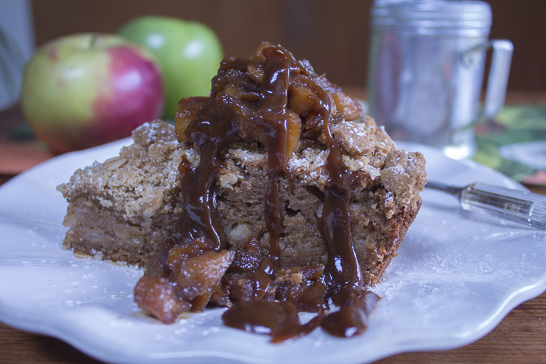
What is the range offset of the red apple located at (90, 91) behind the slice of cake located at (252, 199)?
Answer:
11.1 centimeters
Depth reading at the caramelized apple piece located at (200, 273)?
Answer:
21.3 centimeters
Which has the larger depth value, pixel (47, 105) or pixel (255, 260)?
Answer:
Pixel (47, 105)
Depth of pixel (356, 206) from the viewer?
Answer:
23.1 centimeters
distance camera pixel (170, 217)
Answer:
24.3 centimeters
